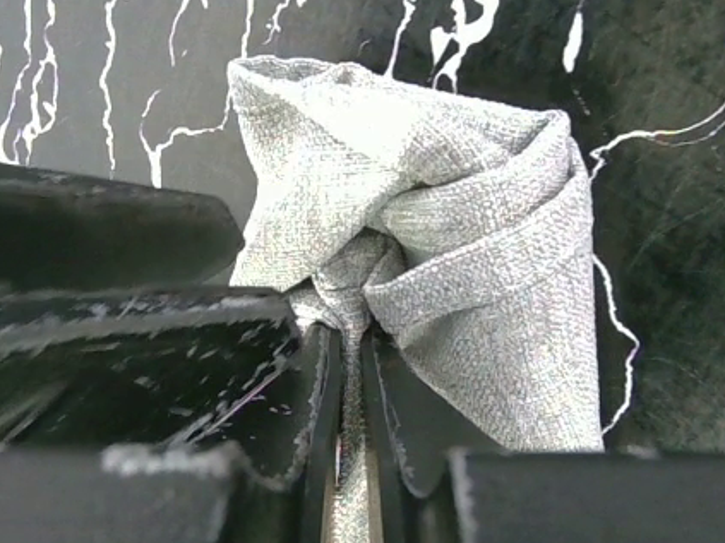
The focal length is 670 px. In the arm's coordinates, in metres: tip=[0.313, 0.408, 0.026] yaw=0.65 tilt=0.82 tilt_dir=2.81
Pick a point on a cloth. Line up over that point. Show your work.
Cloth: pixel (419, 209)
Where the gripper would land: (380, 318)
Error right in the image: about 0.025 m
Error up in the image: about 0.033 m
Image right, in the arm's axes = (cos(yaw), sin(yaw)) = (cos(0.65), sin(0.65)) = (0.796, 0.605)
Image up, in the arm's axes = (-sin(yaw), cos(yaw)) = (-0.605, 0.796)
Move = error right * image right + error up * image up = 0.025 * (0.796, 0.605) + 0.033 * (-0.605, 0.796) = (0.000, 0.041) m
Target = tip + move = (0.313, 0.408) + (0.000, 0.041) = (0.313, 0.449) m
Length of the move = sqrt(0.000^2 + 0.041^2) = 0.041 m
Lined up before moving (within 0.02 m)? 0.041 >= 0.02, so no
